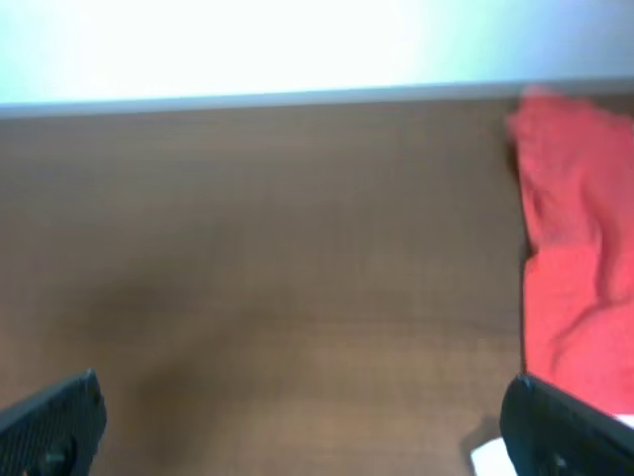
(1) What distance along the pointing axis separates the jaws from the red garment seen at x=598, y=282? Tell me briefly.
Solution: Approximately 10.0 inches.
(2) gripper to the red garment seen at x=598, y=282: go left or go right? Answer in a sentence.
Solution: That's right.
